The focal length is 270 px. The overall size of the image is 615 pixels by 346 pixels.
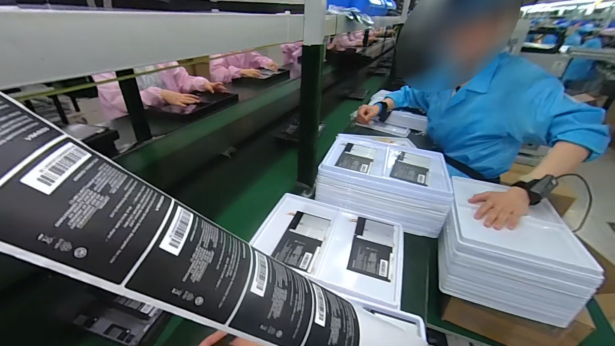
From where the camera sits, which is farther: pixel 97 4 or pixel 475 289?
pixel 475 289

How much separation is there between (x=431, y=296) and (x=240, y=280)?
706 mm

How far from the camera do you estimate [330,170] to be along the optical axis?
0.690 m

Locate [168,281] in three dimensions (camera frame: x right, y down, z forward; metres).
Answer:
(-0.097, 0.076, 0.188)

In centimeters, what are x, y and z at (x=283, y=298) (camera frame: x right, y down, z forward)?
(-2.2, 11.6, 24.7)

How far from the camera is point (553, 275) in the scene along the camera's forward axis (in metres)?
0.528

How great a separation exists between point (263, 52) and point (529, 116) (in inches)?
73.41

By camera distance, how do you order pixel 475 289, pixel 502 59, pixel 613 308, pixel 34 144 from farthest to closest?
1. pixel 613 308
2. pixel 502 59
3. pixel 475 289
4. pixel 34 144

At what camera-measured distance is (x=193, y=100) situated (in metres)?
1.336

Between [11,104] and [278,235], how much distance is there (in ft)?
1.621

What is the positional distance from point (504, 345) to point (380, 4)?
51.64 inches

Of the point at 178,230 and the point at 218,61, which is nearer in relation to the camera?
the point at 178,230

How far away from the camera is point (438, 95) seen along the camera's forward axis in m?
1.089

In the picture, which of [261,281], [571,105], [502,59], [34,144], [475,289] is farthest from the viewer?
[502,59]

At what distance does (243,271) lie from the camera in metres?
0.228

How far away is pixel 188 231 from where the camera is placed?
0.685 ft

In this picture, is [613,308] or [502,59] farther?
[613,308]

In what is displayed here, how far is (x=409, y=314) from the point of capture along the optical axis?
473 mm

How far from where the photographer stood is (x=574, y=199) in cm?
124.0

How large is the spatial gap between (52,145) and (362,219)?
612mm

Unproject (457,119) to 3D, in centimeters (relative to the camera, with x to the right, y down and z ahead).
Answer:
(56.3, -20.2, 100.7)

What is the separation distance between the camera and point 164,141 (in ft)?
3.794

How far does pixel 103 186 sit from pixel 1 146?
52 mm
